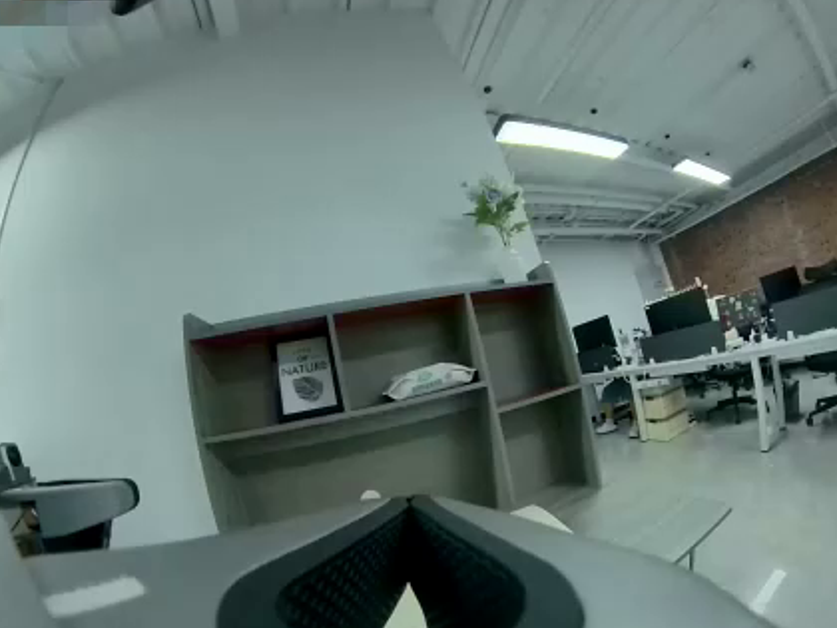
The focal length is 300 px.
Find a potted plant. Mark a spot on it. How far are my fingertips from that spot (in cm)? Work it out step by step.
Where the fingertips would meet: at (396, 489), depth ≈ 10.7 cm
Potted plant: at (497, 204), depth ≈ 67.4 cm
Ahead = object depth − fingertip depth = 67.4 − 10.7 = 56.7 cm
Right of the fingertips ≈ 20.5 cm
Down from the fingertips ≈ -40.3 cm
Distance = √(ahead² + right² + down²) = √(56.7² + 20.5² + (-40.3)²) = 72.5 cm
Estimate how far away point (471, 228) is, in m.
0.860
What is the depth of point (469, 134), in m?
0.939
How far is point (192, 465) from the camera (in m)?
0.607
